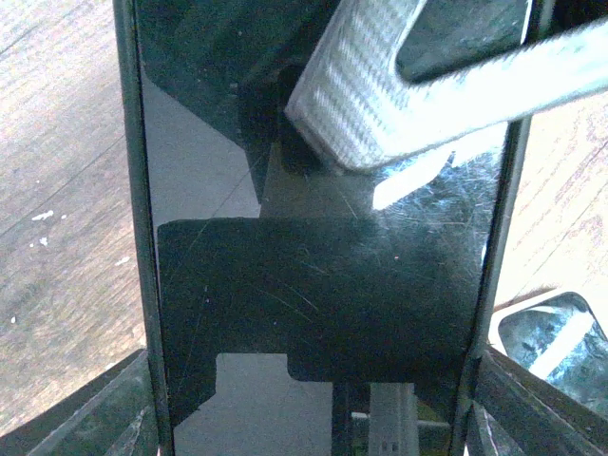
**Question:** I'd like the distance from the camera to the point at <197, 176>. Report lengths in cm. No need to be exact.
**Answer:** 7 centimetres

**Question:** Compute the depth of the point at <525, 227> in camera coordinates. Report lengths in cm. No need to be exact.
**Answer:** 28 centimetres

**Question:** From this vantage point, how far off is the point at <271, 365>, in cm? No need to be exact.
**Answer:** 8 centimetres

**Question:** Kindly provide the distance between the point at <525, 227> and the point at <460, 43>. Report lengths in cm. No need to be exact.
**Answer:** 26 centimetres

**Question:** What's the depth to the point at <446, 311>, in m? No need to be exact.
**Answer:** 0.08 metres

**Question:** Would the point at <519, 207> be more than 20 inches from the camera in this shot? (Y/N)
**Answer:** N

